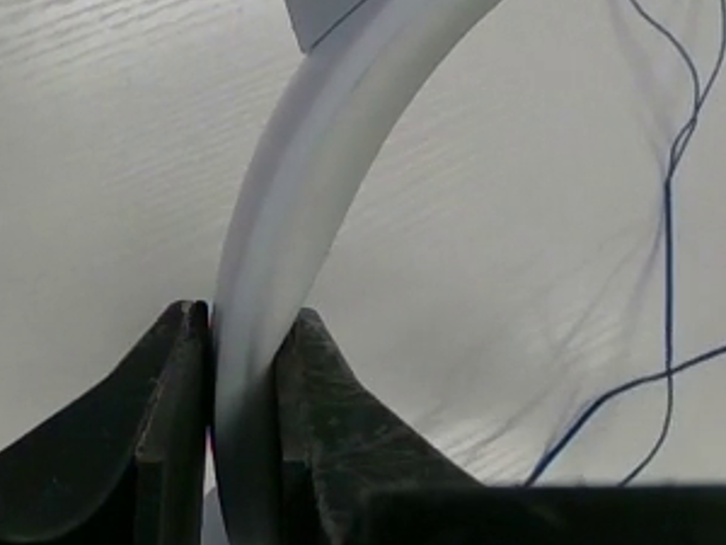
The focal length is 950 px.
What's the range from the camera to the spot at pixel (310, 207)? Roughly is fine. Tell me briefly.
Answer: About 12 centimeters.
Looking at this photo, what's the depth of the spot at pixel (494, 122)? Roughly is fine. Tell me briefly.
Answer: Approximately 37 centimeters.
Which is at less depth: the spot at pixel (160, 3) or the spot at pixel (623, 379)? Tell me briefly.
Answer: That would be the spot at pixel (160, 3).
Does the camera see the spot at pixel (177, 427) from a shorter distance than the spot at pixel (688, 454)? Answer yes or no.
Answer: yes
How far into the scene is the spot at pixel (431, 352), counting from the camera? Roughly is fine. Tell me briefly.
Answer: 37 centimeters from the camera.
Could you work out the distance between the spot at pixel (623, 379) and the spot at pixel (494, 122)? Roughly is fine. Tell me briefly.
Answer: Roughly 12 centimeters.
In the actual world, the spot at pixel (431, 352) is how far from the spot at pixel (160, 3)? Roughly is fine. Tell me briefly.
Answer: About 16 centimeters apart.
